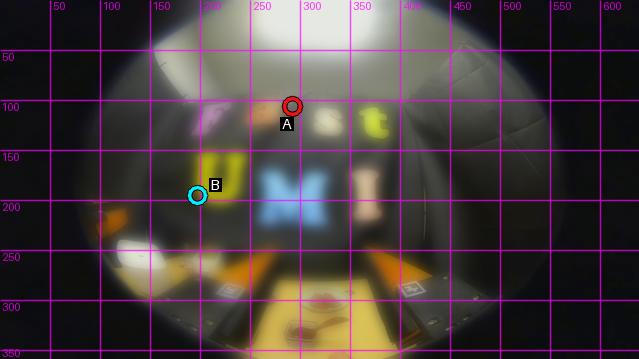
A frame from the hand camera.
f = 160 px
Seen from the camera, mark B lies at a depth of 745 mm.
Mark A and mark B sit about 896 mm from each other.
